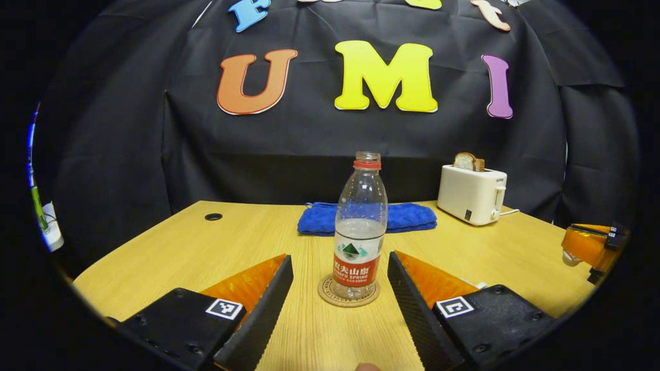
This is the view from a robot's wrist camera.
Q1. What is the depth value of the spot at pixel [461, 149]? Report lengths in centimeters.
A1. Around 61.4 cm.

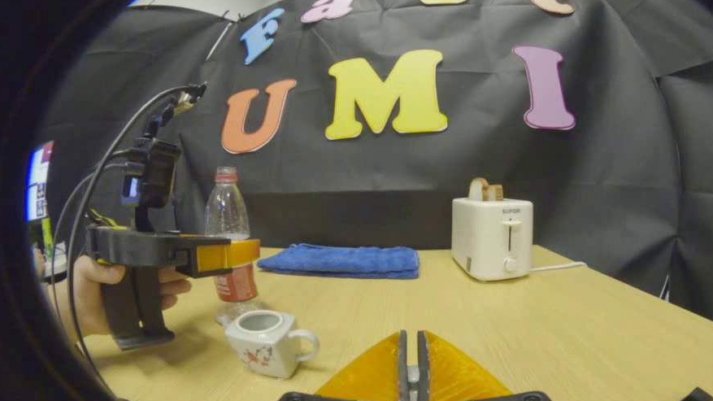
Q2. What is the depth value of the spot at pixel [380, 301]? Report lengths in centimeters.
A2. Around 38.3 cm.

